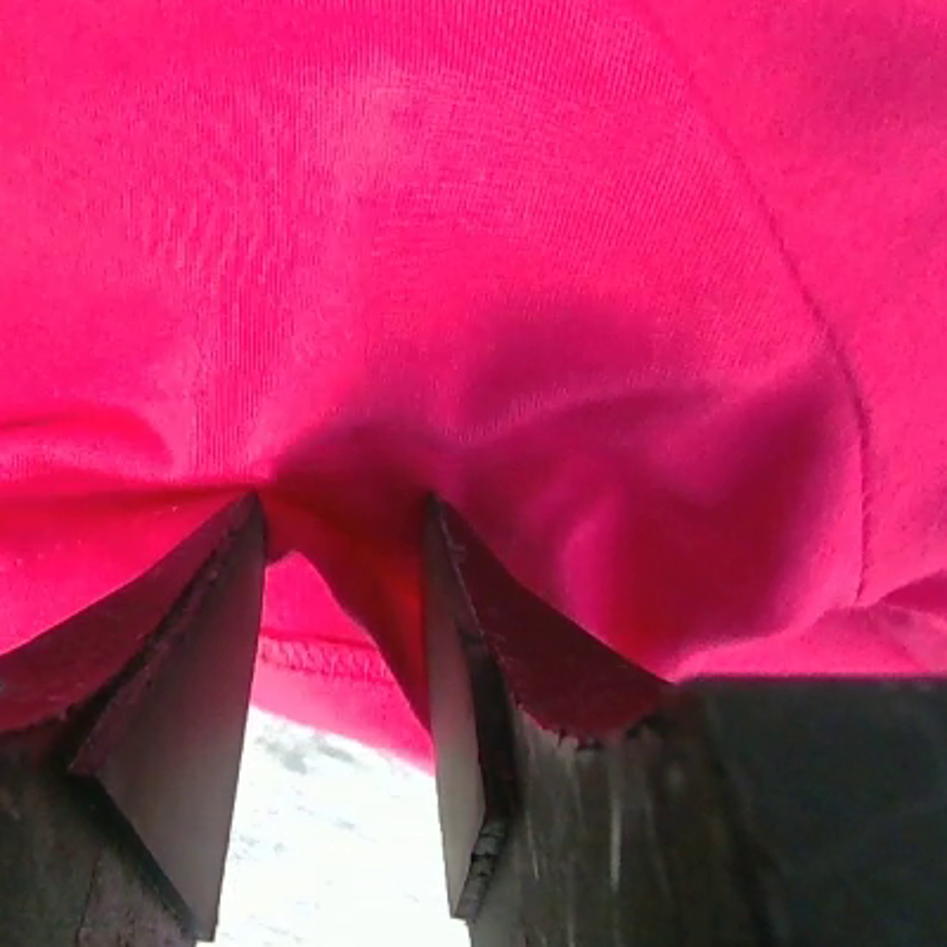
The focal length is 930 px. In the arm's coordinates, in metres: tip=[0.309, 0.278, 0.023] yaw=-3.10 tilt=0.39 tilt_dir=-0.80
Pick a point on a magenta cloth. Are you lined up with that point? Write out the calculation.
Magenta cloth: at (633, 195)
Spot straight below the gripper: (338, 517)
Gap right in the image ≈ 0.038 m
Gap up in the image ≈ 0.059 m
Image right, in the arm's axes = (cos(yaw), sin(yaw)) = (cos(-3.10), sin(-3.10)) = (-0.999, -0.042)
Image up, in the arm's axes = (-sin(yaw), cos(yaw)) = (0.042, -0.999)
Move = gap right × image right + gap up × image up = 0.038 × (-0.999, -0.042) + 0.059 × (0.042, -0.999) = (-0.035, -0.061) m
Goal = tip + move = (0.309, 0.278) + (-0.035, -0.061) = (0.274, 0.217) m
Length of the move = √((-0.035)² + (-0.061)²) = 0.070 m
Lined up (within 0.02 m)? 0.070 ≥ 0.02, so no
